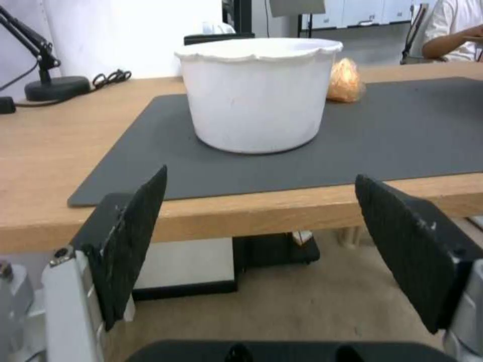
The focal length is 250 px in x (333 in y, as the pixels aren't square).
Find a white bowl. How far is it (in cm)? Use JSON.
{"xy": [257, 91], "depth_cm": 28.6}
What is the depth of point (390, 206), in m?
0.101
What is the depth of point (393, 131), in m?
0.380
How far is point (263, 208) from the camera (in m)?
0.261
